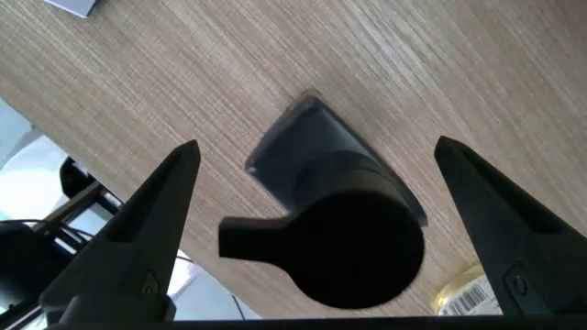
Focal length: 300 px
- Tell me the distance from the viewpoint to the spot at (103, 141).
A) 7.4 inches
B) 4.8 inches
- A)
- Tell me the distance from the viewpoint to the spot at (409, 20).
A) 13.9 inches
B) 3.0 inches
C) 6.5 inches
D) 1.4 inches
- C)
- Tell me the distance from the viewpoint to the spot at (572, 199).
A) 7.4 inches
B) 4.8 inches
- A)
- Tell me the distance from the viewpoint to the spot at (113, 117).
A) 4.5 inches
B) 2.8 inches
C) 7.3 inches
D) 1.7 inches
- C)
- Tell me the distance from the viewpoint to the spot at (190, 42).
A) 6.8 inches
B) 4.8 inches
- A)
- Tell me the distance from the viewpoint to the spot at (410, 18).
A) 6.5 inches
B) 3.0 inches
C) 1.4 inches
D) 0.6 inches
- A)
